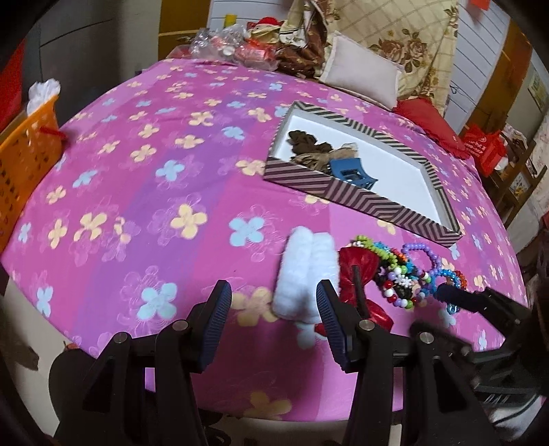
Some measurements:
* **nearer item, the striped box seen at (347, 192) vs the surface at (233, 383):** The surface at (233, 383)
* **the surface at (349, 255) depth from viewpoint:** 198mm
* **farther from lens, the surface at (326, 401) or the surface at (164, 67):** The surface at (164, 67)
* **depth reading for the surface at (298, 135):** 297mm
